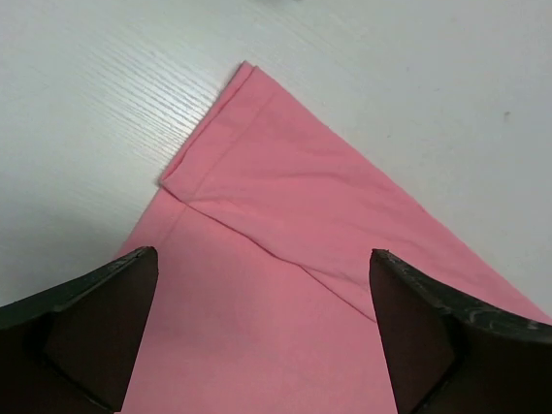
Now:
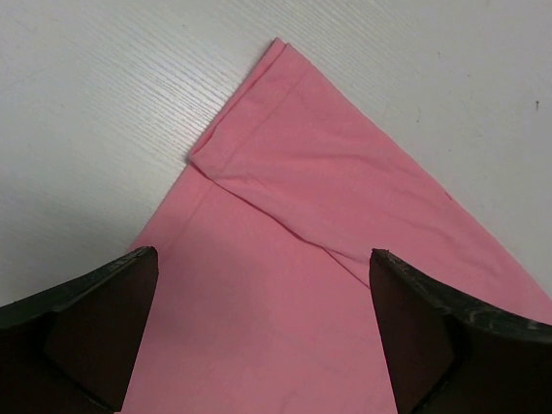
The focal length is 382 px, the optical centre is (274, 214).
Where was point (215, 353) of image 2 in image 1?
[194, 372]
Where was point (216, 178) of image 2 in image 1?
[189, 201]
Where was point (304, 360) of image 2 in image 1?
[283, 375]
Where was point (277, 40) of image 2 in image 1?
[246, 63]
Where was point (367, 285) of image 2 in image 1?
[344, 299]
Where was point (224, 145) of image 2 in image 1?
[196, 168]
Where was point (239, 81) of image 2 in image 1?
[209, 105]
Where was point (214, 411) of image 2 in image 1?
out of view
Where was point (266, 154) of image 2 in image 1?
[238, 175]
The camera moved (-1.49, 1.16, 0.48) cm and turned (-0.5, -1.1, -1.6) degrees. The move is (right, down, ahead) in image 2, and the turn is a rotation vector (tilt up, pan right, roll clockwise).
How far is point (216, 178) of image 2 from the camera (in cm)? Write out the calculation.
Same point in image 1: (189, 201)
Lens distortion: small
With the camera's turn undone = (189, 201) rotated by (0.5, 1.1, 1.6) degrees = (197, 195)
Parallax in x = 197 − 216 = -19 px
Pixels from centre = 197 − 274 = -77 px
Depth = (focal length × move right − pixels from centre × move ahead) ÷ parallax = (382 × (-1.49) − (-77) × 0.48) ÷ (-19) = (-569.18 − (-36.96)) ÷ (-19) = -532.22 ÷ (-19) = 28.0 cm
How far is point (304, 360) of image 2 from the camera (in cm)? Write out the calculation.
Same point in image 1: (283, 375)
Lens distortion: small
With the camera's turn undone = (283, 375) rotated by (0.5, 1.1, 1.6) degrees = (286, 371)
Parallax in x = 286 − 304 = -18 px
Pixels from centre = 286 − 274 = 12 px
Depth = (focal length × move right − pixels from centre × move ahead) ÷ parallax = (382 × (-1.49) − 12 × 0.48) ÷ (-18) = (-569.18 − 5.76) ÷ (-18) = -574.94 ÷ (-18) = 31.9 cm
